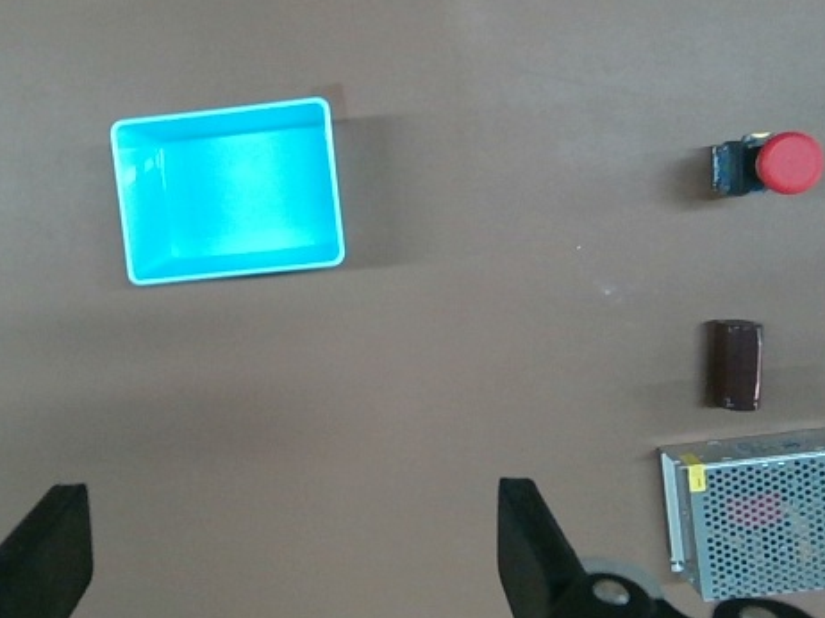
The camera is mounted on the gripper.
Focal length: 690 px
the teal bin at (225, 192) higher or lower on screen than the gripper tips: higher
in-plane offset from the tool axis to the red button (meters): 0.29 to the right, 0.09 up
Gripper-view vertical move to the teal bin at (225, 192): up
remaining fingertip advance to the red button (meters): 0.27
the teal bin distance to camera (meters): 0.52
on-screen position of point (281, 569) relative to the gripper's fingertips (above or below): below
